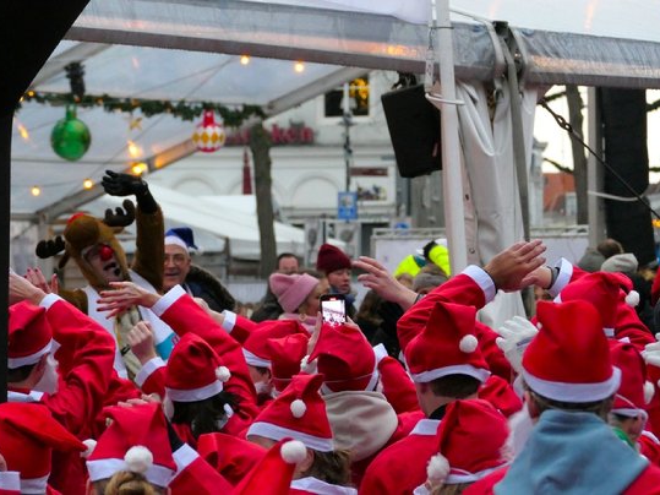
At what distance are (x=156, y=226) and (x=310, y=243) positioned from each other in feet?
63.6

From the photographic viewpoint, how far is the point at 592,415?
2.98m

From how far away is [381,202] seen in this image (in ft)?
174

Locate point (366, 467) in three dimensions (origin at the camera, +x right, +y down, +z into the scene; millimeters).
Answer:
(123, 735, 4968)

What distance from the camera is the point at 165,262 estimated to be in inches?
313

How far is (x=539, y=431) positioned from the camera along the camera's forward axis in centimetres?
298

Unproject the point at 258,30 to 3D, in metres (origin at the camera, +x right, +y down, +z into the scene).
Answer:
(-0.36, -1.09, 7.47)

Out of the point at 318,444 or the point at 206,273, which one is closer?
the point at 318,444

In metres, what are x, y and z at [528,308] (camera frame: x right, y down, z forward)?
(1.19, 0.36, 8.89)

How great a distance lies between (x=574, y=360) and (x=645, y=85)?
18.7ft

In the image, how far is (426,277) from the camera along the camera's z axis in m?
8.68

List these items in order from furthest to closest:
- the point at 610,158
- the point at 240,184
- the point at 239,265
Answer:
the point at 240,184
the point at 239,265
the point at 610,158

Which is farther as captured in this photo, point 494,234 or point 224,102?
point 224,102

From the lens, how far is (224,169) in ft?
184

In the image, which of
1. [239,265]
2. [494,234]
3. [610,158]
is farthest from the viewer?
[239,265]

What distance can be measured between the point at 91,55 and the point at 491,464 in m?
10.2

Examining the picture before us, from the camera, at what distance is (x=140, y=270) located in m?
7.24

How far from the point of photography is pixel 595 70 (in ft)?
27.1

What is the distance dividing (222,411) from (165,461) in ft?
3.11

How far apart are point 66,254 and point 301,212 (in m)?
47.8

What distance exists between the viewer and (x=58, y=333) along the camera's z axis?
5.48m

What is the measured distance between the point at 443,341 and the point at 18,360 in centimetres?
148

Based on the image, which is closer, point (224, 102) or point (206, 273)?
point (206, 273)
